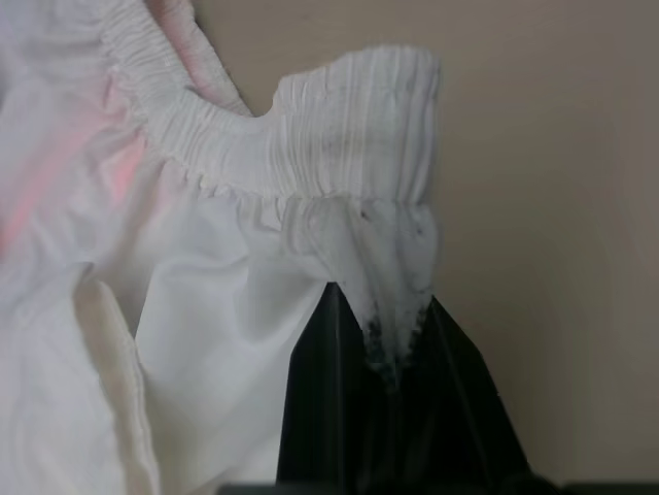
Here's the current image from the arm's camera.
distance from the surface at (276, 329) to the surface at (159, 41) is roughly 5.5 inches
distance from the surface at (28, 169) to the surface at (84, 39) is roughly 2.5 inches
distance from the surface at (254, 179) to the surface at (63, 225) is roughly 4.0 inches
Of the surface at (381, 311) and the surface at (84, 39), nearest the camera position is the surface at (381, 311).
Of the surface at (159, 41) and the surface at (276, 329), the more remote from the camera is the surface at (159, 41).
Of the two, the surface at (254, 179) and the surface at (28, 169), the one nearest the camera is the surface at (254, 179).
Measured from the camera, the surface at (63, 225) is 6.5 inches away.
